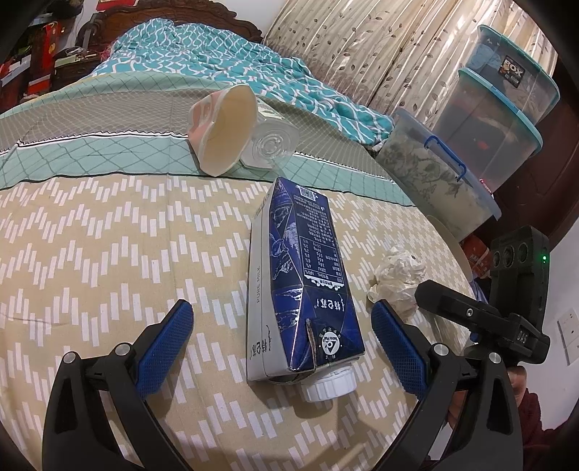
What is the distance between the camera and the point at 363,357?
143 millimetres

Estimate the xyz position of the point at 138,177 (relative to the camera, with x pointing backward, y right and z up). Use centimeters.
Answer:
(-15.4, -12.4, 5.6)

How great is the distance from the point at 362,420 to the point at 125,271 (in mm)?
181

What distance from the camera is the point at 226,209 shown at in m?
0.177

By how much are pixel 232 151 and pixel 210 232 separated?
0.279ft

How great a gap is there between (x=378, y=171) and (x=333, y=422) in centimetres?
50.4

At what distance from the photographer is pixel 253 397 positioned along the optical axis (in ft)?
0.321

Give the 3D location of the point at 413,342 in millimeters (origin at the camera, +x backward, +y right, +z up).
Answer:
(-70, 51, -38)

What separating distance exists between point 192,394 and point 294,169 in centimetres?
26.6

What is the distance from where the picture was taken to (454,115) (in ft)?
1.492

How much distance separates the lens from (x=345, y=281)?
0.362 ft

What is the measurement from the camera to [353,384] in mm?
86

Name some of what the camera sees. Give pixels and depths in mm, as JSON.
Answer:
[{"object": "bed", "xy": [109, 254], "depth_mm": 106}, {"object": "carton", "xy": [300, 290], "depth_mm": 93}]

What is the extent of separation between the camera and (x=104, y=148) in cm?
15.6

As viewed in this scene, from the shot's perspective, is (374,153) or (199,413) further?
(374,153)

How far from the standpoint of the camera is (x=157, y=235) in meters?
0.132

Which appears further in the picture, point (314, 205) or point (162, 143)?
point (162, 143)

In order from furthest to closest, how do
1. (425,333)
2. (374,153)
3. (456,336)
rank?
(374,153) > (456,336) > (425,333)
